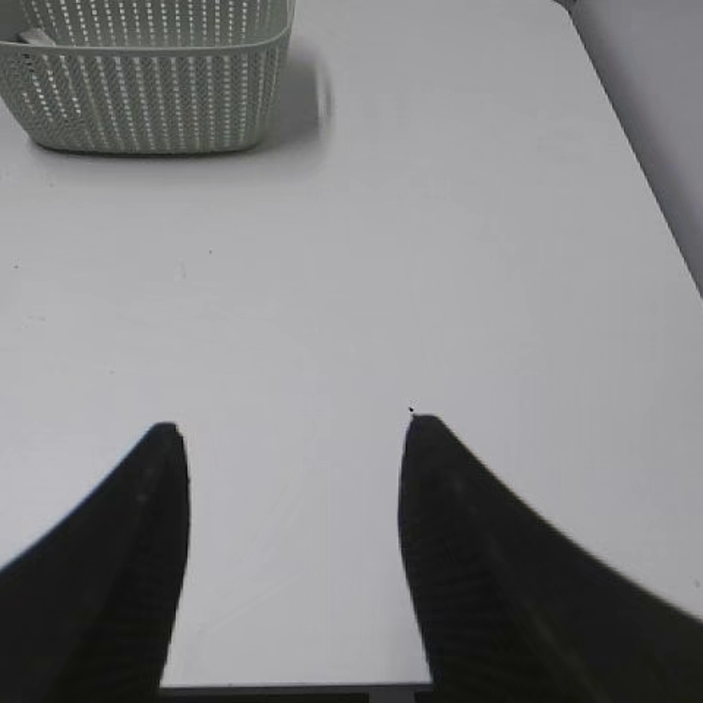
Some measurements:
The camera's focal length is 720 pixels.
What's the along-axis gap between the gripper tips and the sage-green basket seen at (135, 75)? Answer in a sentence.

The along-axis distance from the fingertips to the sage-green basket seen at (135, 75) works out to 37.3 cm.

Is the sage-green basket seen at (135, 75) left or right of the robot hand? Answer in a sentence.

Horizontally, the sage-green basket seen at (135, 75) is offset from the gripper to the left.

